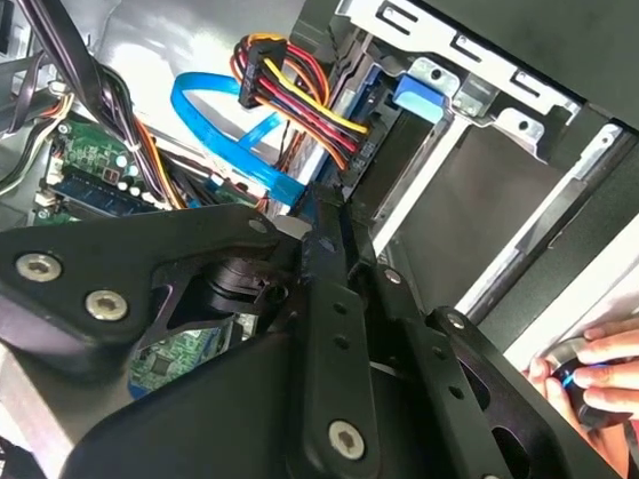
Could you estimate how far the spot at <405, 319> is from the camera?
10.8 cm
Would the spot at <447, 349> be more than 4.9 cm from the camera in this shot? (Y/N)
Y
Give the 3D distance separating the spot at <447, 349> and the spot at <583, 333>.
37.4 cm
whats closer to the camera the spot at <132, 126> or the spot at <6, 244>
the spot at <6, 244>
Can you tell how far the spot at <583, 333> is from the camera?
40.3 cm
distance from camera to the spot at <119, 408>?
6.5 cm
